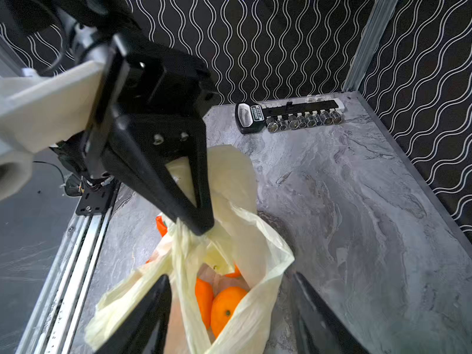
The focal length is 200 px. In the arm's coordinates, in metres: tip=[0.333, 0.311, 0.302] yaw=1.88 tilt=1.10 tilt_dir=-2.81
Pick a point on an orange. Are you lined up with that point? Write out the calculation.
Orange: pixel (225, 303)
Going straight down, the gripper lands at: (236, 318)
Error right in the image ≈ -0.016 m
Error up in the image ≈ 0.015 m
Image right, in the arm's axes = (cos(yaw), sin(yaw)) = (cos(1.88), sin(1.88)) = (-0.304, 0.953)
Image up, in the arm's axes = (-sin(yaw), cos(yaw)) = (-0.953, -0.304)
Move = error right * image right + error up * image up = -0.016 * (-0.304, 0.953) + 0.015 * (-0.953, -0.304) = (-0.009, -0.020) m
Target = tip + move = (0.333, 0.311) + (-0.009, -0.020) = (0.324, 0.291) m
Distance to move = sqrt((-0.009)^2 + (-0.020)^2) = 0.022 m
Lined up (within 0.02 m)? 0.022 >= 0.02, so no
